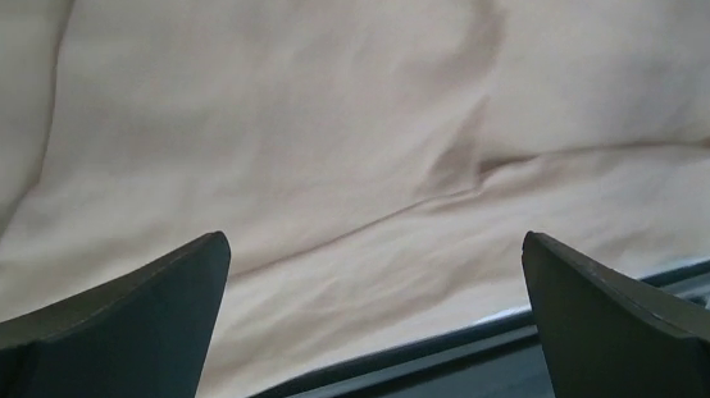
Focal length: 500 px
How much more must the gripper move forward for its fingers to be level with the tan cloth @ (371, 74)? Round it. 10 centimeters
